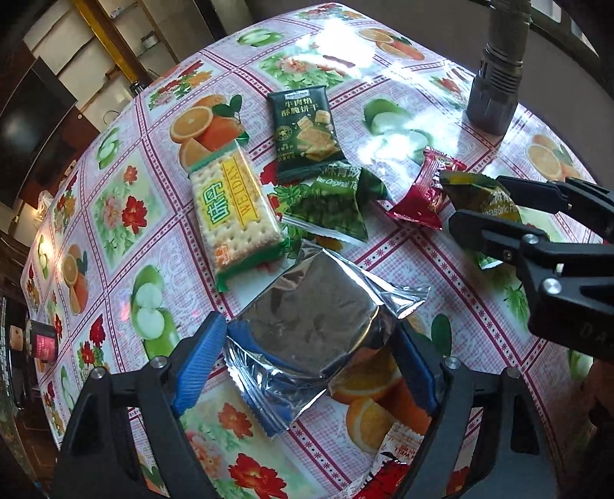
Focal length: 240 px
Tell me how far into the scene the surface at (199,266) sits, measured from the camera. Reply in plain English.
From where the picture was taken, the surface at (199,266) is about 15.4 cm away.
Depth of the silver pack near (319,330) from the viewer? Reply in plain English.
The camera is separated from the silver pack near (319,330) by 9.9 cm.
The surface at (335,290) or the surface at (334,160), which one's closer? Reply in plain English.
Comparing the surface at (334,160) and the surface at (335,290), the smaller distance from the camera belongs to the surface at (335,290).
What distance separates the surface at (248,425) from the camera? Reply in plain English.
The surface at (248,425) sits 11.0 cm from the camera.
